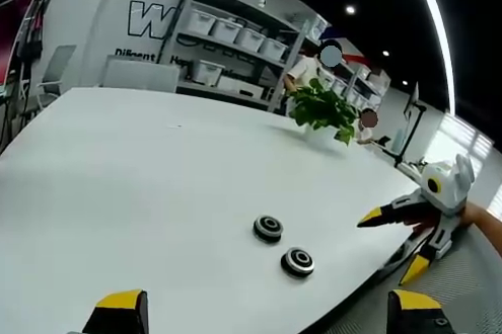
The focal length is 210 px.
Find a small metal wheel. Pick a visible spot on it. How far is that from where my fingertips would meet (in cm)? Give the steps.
Where the fingertips would meet: at (282, 296), depth ≈ 11.6 cm
Small metal wheel: at (297, 263), depth ≈ 26.3 cm
Ahead = object depth − fingertip depth = 26.3 − 11.6 = 14.7 cm
Right of the fingertips ≈ 2.4 cm
Down from the fingertips ≈ 2.7 cm
Straight-line distance = √(ahead² + right² + down²) = √(14.7² + 2.4² + 2.7²) = 15.1 cm
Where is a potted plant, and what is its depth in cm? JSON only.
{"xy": [329, 116], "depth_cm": 88.3}
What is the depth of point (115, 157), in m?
0.316
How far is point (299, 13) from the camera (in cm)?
216.0
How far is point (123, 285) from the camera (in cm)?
15.5
